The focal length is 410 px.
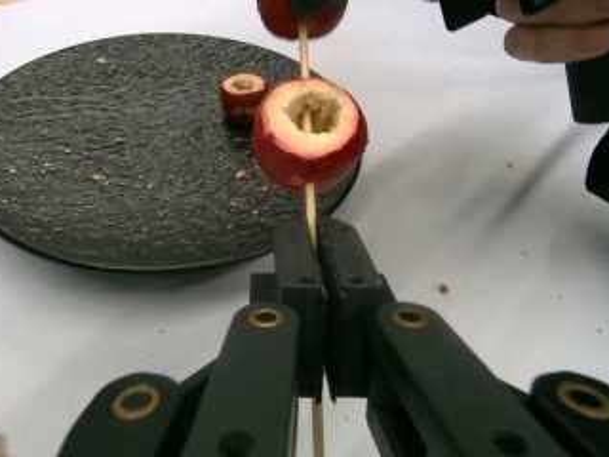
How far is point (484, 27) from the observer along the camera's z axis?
1.416ft

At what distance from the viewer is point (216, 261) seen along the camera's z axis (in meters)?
0.162

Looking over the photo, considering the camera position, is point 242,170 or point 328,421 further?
point 242,170

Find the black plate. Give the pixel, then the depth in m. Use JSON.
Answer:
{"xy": [84, 162], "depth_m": 0.202}

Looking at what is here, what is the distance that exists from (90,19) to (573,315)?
394mm

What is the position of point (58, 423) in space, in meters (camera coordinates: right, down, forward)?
(-0.085, 0.067, 0.134)

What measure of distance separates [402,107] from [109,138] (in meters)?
0.202

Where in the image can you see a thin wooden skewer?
[309,204]

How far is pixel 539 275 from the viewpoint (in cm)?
21.4

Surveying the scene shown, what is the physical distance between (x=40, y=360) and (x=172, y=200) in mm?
87

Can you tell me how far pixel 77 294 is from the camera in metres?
0.166

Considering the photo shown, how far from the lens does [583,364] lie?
18.3 cm

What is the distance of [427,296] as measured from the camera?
0.195 metres

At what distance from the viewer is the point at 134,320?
0.534ft

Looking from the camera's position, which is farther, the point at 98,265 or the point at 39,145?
the point at 39,145

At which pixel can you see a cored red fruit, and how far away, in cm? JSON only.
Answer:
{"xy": [309, 134], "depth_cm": 9.0}

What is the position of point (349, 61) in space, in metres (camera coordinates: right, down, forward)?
(0.036, -0.137, 0.345)

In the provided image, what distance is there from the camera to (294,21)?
0.384ft

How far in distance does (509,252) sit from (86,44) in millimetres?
285

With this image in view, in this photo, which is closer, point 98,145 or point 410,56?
point 98,145
